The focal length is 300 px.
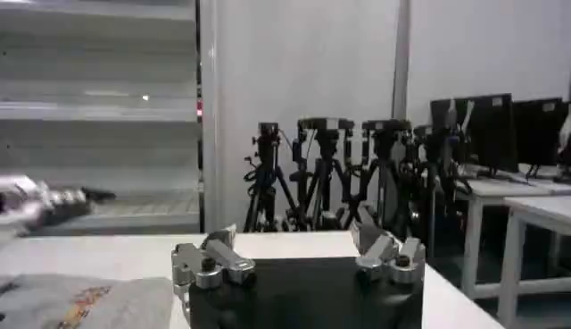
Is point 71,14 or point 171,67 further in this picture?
point 171,67

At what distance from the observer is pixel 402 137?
121.6 centimetres

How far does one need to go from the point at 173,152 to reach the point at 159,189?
0.623 feet

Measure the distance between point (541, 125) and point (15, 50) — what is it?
2413 millimetres

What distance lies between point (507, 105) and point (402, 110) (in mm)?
589

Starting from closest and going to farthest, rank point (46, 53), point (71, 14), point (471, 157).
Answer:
point (71, 14)
point (46, 53)
point (471, 157)

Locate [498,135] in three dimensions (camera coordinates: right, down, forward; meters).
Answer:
(0.954, -0.158, 1.334)

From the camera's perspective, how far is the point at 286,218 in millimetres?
1259

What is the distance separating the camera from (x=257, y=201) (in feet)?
3.845

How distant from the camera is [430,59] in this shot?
5.890ft

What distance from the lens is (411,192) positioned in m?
1.301

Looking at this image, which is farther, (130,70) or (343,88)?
(343,88)

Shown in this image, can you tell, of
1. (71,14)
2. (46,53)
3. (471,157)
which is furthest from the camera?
(471,157)

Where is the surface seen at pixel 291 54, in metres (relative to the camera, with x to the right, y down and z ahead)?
(0.012, -0.644, 1.639)

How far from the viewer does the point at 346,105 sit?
173.6 centimetres

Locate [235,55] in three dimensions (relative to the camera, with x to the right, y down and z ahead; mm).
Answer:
(-284, -610, 1577)

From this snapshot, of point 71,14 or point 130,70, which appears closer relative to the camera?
point 71,14

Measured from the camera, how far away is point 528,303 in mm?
1471

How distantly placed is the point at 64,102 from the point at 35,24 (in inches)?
12.63

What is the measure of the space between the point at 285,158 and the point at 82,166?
0.966 metres

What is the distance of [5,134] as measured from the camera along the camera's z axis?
1254 millimetres

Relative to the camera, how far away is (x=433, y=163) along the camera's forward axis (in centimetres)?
136.2

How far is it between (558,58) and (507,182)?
3.773 ft
